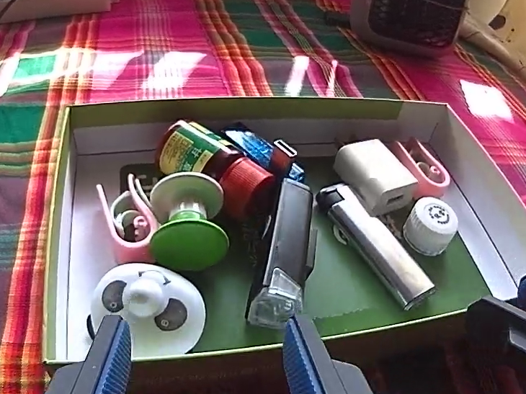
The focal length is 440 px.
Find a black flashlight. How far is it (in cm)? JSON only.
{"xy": [284, 260], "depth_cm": 17.3}
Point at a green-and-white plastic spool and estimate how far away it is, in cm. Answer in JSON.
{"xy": [189, 220], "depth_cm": 17.6}
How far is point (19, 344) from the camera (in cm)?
16.9
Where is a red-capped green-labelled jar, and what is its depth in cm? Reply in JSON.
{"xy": [216, 166], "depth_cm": 20.7}
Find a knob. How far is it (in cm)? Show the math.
Position in the image: (148, 303)
Edges: (106, 272), (195, 345)
Apparent size = √((195 - 106)² + (345 - 272)²) = 115 px
Physical size ≈ 4.5 cm
Depth = focal length × physical size / apparent size = 440 × 4.5 / 115 = 17.2 cm
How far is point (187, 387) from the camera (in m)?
0.155
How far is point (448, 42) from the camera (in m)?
0.368
